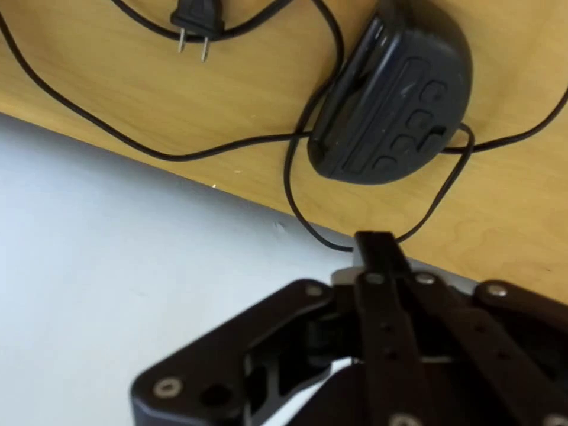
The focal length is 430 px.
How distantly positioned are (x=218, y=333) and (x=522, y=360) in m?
0.07

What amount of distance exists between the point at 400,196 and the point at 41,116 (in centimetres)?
24.4

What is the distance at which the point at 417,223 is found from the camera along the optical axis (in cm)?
32.6

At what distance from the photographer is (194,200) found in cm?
33.3

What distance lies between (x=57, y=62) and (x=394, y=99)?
192 mm

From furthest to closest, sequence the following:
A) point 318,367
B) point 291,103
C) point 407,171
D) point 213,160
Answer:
point 213,160 → point 291,103 → point 407,171 → point 318,367

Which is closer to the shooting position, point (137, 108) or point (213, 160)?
point (137, 108)

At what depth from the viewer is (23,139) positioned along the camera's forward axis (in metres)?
0.31

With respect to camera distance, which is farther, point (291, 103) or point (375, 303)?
point (291, 103)

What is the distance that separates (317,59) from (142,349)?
0.20 metres

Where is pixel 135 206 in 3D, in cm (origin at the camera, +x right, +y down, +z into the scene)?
(-10.7, -0.5, 31.5)

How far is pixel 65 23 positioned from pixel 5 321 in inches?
6.61

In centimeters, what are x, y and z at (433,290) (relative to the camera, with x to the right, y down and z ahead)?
(4.2, 2.2, 12.1)

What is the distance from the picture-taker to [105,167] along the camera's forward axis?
0.32 meters

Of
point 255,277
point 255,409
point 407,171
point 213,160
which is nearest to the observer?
point 255,409

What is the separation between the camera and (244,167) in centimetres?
29.9

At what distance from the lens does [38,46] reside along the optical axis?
24.8cm

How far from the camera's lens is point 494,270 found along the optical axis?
35.9 centimetres

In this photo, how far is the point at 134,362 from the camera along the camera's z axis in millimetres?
259

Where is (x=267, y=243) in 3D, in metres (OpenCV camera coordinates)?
(-0.013, 0.024, 0.343)

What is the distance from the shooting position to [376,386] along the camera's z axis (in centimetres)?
7.6

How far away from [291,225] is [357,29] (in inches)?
6.78
